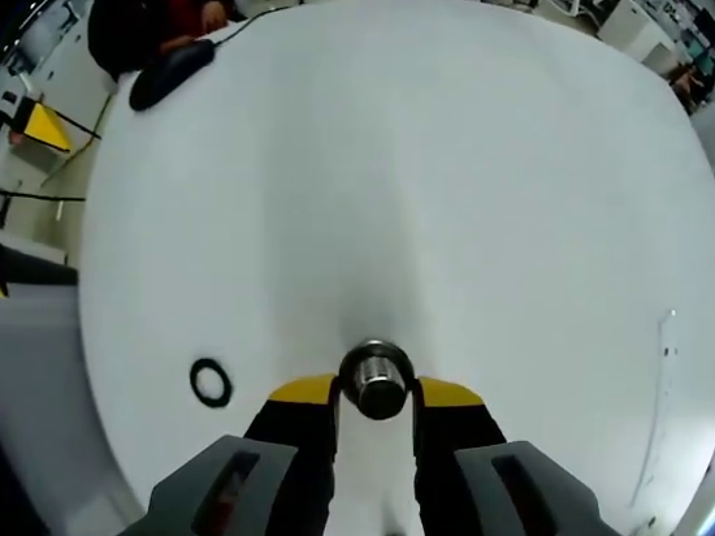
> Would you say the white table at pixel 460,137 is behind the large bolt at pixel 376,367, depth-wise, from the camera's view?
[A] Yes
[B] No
[A] Yes
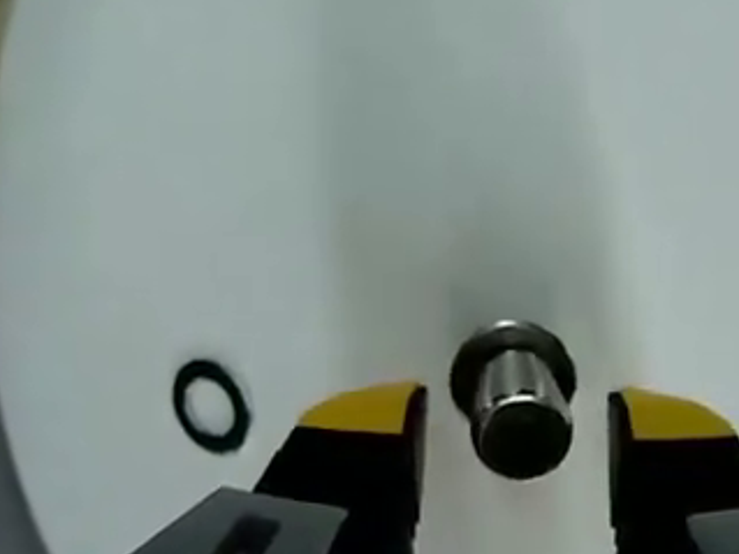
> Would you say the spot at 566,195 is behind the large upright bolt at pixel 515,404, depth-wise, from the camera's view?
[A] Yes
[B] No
[A] Yes
